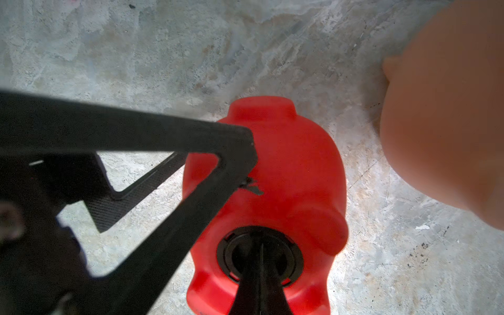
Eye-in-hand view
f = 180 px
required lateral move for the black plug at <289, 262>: right
